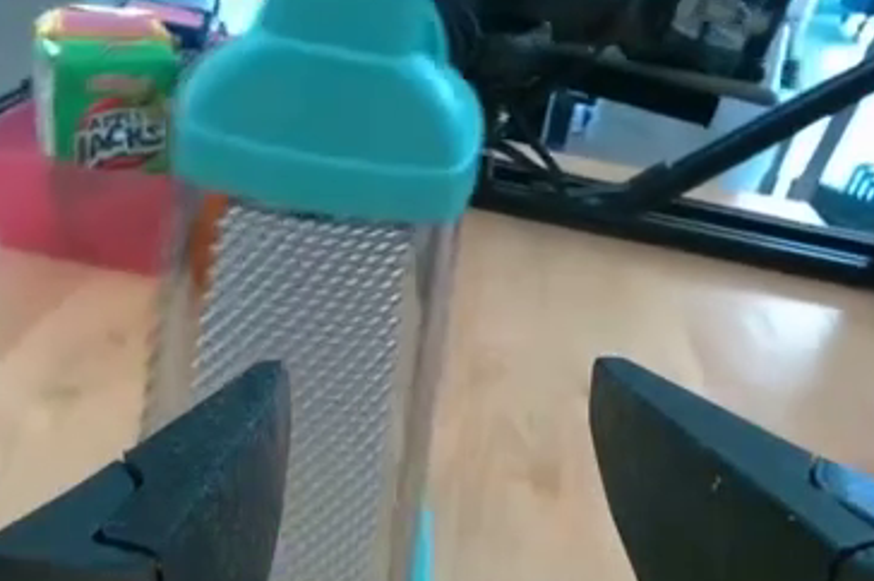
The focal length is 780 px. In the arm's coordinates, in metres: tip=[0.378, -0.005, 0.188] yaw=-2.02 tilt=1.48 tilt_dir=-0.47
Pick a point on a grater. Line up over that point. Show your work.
Grater: at (327, 126)
Spot straight below the gripper: below the picture
Error right in the picture ≈ -0.020 m
Error up in the picture ≈ 0.083 m
Picture right, in the arm's axes = (cos(yaw), sin(yaw)) = (cos(-2.02), sin(-2.02)) = (-0.434, -0.901)
Picture up, in the arm's axes = (-sin(yaw), cos(yaw)) = (0.901, -0.434)
Move = error right × picture right + error up × picture up = -0.020 × (-0.434, -0.901) + 0.083 × (0.901, -0.434) = (0.083, -0.018) m
Target = tip + move = (0.378, -0.005) + (0.083, -0.018) = (0.461, -0.023) m
Distance to move = √(0.083² + (-0.018)²) = 0.085 m
Lined up before moving (within 0.02 m)? 0.085 ≥ 0.02, so no
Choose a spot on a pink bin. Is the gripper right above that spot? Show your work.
Pink bin: at (73, 214)
Spot straight below the gripper: below the picture
Error right in the picture ≈ -0.162 m
Error up in the picture ≈ 0.332 m
Picture right, in the arm's axes = (cos(yaw), sin(yaw)) = (cos(-2.02), sin(-2.02)) = (-0.434, -0.901)
Picture up, in the arm's axes = (-sin(yaw), cos(yaw)) = (0.901, -0.434)
Move = error right × picture right + error up × picture up = -0.162 × (-0.434, -0.901) + 0.332 × (0.901, -0.434) = (0.369, 0.002) m
Target = tip + move = (0.378, -0.005) + (0.369, 0.002) = (0.747, -0.003) m
Distance to move = √(0.369² + 0.002²) = 0.369 m
Lined up (within 0.02 m)? 0.369 ≥ 0.02, so no
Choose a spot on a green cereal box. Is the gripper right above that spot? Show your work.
Green cereal box: at (109, 63)
Spot straight below the gripper: below the picture
Error right in the picture ≈ -0.149 m
Error up in the picture ≈ 0.353 m
Picture right, in the arm's axes = (cos(yaw), sin(yaw)) = (cos(-2.02), sin(-2.02)) = (-0.434, -0.901)
Picture up, in the arm's axes = (-sin(yaw), cos(yaw)) = (0.901, -0.434)
Move = error right × picture right + error up × picture up = -0.149 × (-0.434, -0.901) + 0.353 × (0.901, -0.434) = (0.383, -0.019) m
Target = tip + move = (0.378, -0.005) + (0.383, -0.019) = (0.761, -0.024) m
Distance to move = √(0.383² + (-0.019)²) = 0.383 m
Lined up (within 0.02 m)? 0.383 ≥ 0.02, so no
